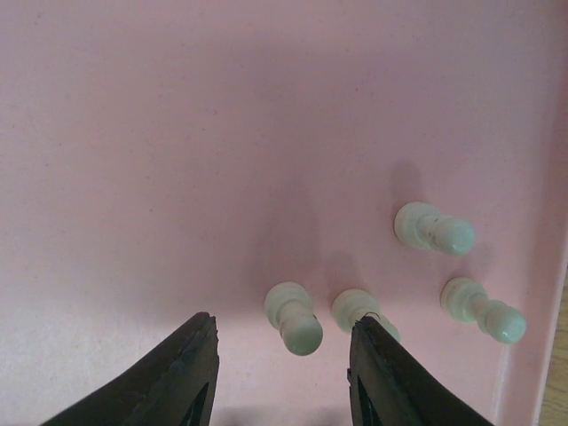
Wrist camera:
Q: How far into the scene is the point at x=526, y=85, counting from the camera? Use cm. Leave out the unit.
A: 12.4
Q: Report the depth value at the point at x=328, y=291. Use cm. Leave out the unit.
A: 12.3
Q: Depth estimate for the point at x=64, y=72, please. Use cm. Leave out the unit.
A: 10.0
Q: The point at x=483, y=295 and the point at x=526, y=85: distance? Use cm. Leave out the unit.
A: 7.7
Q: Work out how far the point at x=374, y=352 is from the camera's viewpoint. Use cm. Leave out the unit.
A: 7.3
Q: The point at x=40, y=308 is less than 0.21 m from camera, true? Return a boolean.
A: True
